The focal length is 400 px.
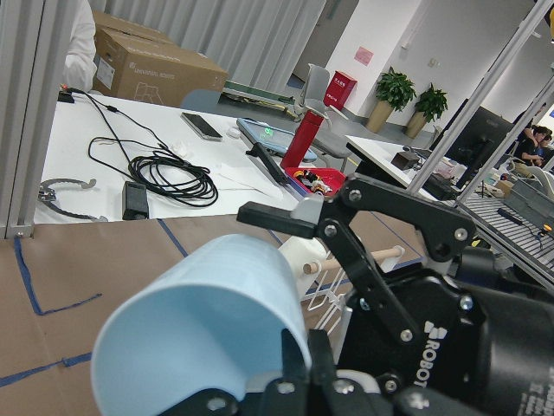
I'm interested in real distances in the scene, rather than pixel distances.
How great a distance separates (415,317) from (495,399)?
1.69 inches

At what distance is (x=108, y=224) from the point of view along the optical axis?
664mm

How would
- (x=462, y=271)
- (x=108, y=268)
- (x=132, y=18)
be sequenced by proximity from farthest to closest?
(x=132, y=18)
(x=108, y=268)
(x=462, y=271)

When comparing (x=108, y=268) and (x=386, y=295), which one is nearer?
(x=386, y=295)

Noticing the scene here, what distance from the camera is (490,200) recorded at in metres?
2.162

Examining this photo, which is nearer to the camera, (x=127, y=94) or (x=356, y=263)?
(x=356, y=263)

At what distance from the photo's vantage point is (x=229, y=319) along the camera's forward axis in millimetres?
205

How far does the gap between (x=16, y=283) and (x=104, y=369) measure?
0.449m

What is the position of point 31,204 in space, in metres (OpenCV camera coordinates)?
(-0.331, -0.006, 0.535)

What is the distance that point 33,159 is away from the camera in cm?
49.6

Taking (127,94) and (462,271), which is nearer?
(462,271)

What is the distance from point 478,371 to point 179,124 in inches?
50.92

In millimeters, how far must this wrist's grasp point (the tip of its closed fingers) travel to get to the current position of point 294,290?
27

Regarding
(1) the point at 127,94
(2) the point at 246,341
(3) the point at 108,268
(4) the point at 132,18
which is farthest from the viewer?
(4) the point at 132,18

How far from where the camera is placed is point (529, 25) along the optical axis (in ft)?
3.653

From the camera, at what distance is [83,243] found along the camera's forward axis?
0.606m

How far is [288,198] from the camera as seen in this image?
1238 millimetres

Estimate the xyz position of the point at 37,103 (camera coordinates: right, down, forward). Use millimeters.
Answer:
(-276, -121, 458)

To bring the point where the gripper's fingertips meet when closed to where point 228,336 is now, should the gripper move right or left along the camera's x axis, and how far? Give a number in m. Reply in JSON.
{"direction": "left", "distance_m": 0.037}

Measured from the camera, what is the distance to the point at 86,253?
1.943 ft

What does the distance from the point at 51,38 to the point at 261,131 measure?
1140mm

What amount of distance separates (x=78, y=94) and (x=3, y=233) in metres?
0.776

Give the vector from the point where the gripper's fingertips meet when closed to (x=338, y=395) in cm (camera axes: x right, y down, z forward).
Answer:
(0.4, -0.7, -5.0)

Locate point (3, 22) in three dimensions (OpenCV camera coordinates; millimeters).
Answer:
(-272, -184, 393)

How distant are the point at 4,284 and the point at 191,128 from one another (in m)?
0.934

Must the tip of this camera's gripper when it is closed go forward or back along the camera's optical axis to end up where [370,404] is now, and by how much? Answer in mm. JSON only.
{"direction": "back", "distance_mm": 54}

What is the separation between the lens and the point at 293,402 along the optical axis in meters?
0.107
